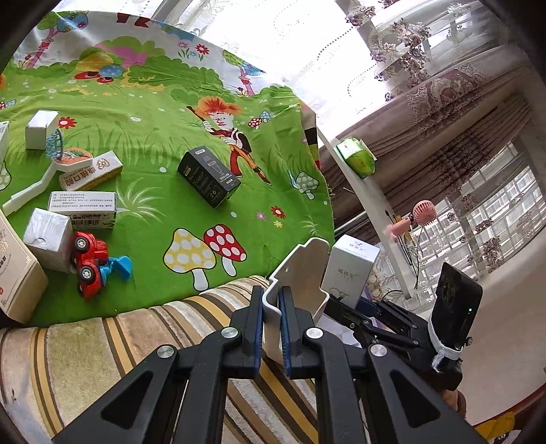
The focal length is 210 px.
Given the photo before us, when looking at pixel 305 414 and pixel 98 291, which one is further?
pixel 98 291

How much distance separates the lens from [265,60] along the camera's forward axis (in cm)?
51.7

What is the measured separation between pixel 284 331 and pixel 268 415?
78 millimetres

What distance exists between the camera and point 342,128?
2.905 ft

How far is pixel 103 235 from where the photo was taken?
0.16m

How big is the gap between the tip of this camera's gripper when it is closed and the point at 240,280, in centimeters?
11.4

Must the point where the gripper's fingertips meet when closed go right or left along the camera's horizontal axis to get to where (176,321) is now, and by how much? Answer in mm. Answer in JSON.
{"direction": "left", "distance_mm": 70}

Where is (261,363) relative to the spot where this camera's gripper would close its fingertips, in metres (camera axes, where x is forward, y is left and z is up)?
(0.005, 0.005, -0.059)

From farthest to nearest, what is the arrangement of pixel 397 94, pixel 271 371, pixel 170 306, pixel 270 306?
pixel 397 94 > pixel 170 306 > pixel 271 371 > pixel 270 306

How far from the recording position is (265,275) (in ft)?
0.97

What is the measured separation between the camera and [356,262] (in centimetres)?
17.4

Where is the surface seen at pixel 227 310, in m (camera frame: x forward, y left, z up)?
(0.171, 0.036, -0.064)

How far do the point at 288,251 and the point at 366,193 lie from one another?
43.9 cm

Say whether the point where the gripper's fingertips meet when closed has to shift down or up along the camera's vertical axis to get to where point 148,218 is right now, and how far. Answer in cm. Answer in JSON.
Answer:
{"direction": "up", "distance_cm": 5.6}

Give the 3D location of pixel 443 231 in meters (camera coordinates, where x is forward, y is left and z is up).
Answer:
(1.307, -1.445, 0.043)

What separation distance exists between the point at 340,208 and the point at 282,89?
97.2 centimetres

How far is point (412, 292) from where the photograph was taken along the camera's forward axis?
1.737 ft

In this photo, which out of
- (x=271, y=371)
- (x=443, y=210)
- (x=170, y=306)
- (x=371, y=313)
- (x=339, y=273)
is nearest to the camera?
(x=271, y=371)

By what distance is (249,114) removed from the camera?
465 millimetres

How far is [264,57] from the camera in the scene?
19.82 inches

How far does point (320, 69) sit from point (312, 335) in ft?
2.80

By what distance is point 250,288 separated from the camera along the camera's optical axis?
0.716 feet

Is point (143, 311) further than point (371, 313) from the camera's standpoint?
No

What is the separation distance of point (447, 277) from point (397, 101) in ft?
3.20

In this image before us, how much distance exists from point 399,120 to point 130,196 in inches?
42.18

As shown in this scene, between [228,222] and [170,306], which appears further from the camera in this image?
[228,222]

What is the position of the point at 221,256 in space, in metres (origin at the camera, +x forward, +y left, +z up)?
(0.259, 0.059, -0.025)
